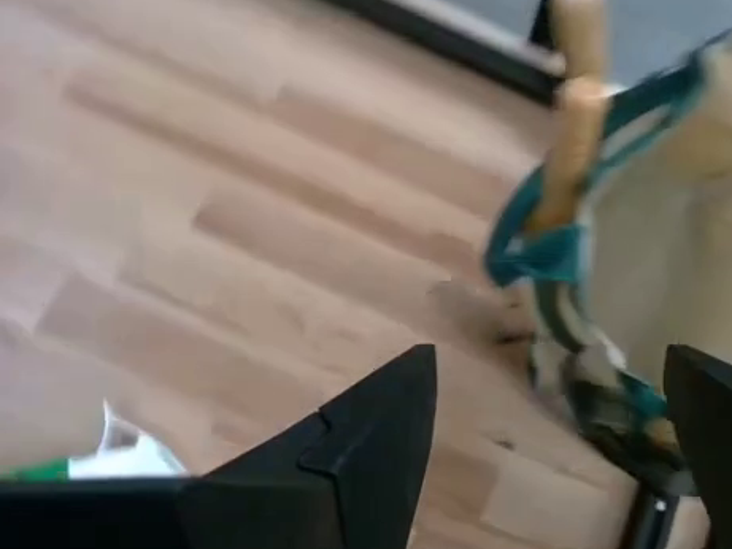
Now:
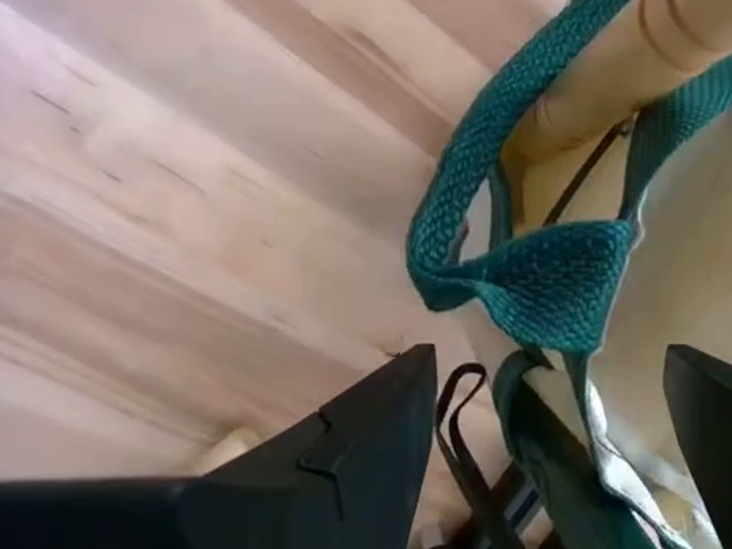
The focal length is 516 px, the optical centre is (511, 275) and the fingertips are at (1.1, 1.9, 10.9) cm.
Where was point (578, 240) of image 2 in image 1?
[560, 241]
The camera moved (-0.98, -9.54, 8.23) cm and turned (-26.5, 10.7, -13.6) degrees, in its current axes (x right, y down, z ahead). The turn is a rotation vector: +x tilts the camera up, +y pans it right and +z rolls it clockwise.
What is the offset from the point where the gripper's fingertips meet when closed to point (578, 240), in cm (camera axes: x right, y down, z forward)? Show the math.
In image 1: (560, 241)
Lens distortion: small
With the camera's turn undone = (560, 241) rotated by (26.5, -10.7, 13.6) degrees = (502, -21)
Parallax in y = -21 - 240 = -261 px
Pixels from centre = -21 - 275 = -296 px
Depth = (focal length * move down - pixels from centre * move ahead) / parallax = (516 * (-9.54) - (-296) * 8.23) / (-261) = (-4922.64 - (-2436.08)) / (-261) = -2486.56 / (-261) = 9.5 cm
Right of the camera = (x - centre x) * depth / focal length = (578 - 511) * 9.5 / 516 = 1.2 cm
Down from the camera = (y - centre y) * depth / focal length = (240 - 275) * 9.5 / 516 = -0.6 cm
Offset = (right, down, depth) - fingertips = (1.2, -0.6, 9.5) - (1.1, 1.9, 10.9) = (0.1, -2.5, -1.4) cm
Between the fingers? no
